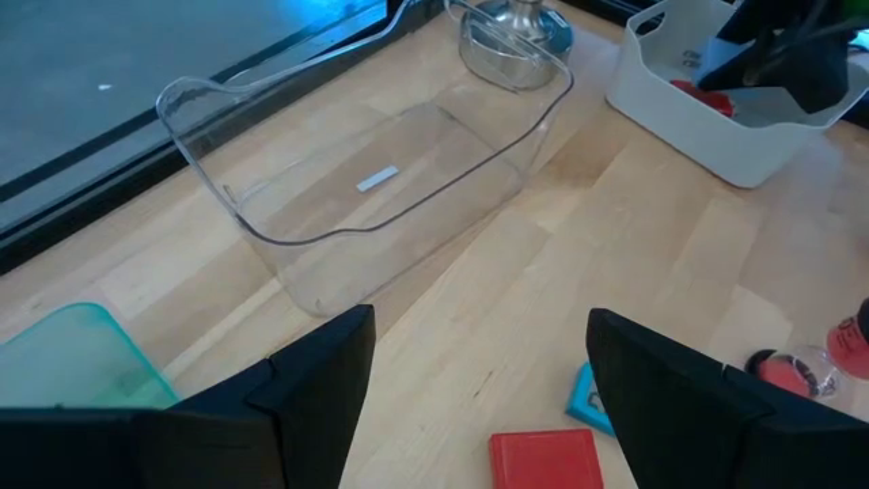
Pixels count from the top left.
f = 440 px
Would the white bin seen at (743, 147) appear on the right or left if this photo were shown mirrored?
left
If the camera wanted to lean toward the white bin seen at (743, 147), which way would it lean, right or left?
right
